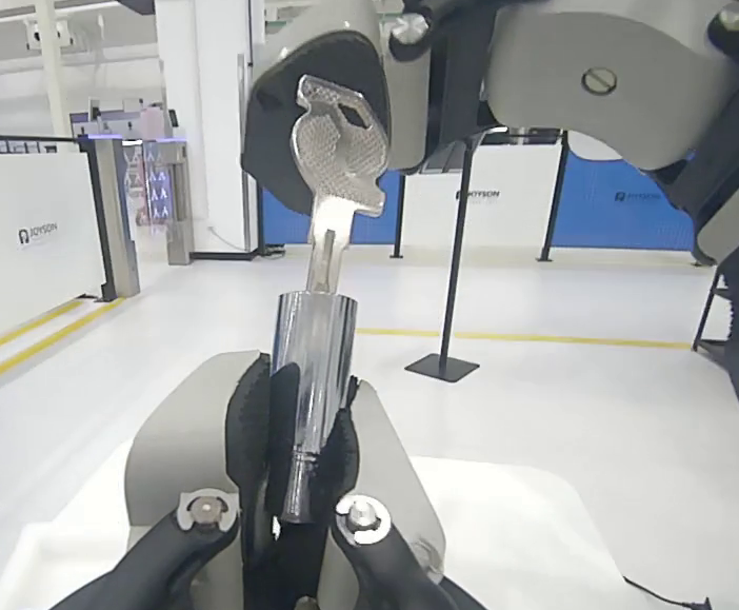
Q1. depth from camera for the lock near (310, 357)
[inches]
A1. I'd say 4.3 in.

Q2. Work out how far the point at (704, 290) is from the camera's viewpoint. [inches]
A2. The camera is 172.3 in from the point at (704, 290).

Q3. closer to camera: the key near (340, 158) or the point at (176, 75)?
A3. It looks like the key near (340, 158) is nearer.

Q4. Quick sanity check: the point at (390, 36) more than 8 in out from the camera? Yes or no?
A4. No.

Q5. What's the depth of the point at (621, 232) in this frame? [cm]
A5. 541.5 cm from the camera.

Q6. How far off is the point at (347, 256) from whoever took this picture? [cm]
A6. It's 551.2 cm away.

